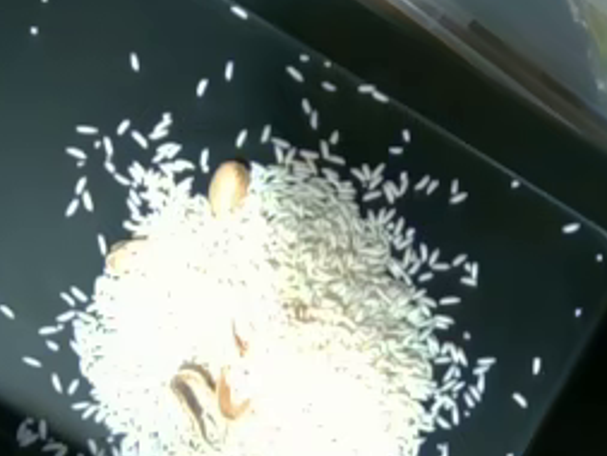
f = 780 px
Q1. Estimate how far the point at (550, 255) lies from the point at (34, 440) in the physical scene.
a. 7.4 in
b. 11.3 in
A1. a

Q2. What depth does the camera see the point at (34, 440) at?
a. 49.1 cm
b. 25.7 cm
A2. b

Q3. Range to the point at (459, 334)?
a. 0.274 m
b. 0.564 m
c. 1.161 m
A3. a

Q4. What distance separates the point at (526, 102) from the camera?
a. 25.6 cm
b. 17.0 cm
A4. a

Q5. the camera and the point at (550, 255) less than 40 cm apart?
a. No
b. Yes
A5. b

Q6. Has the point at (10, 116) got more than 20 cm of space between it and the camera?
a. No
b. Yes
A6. b

